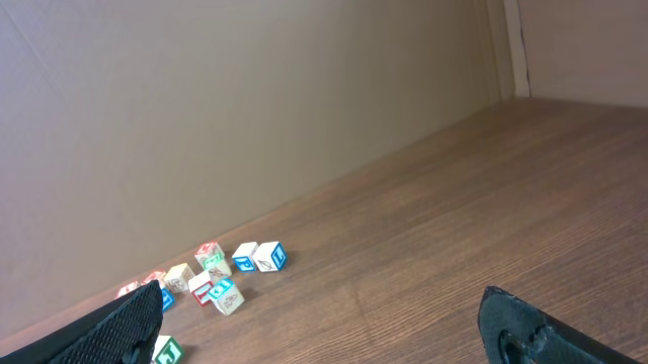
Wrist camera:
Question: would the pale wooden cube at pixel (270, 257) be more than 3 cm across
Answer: Yes.

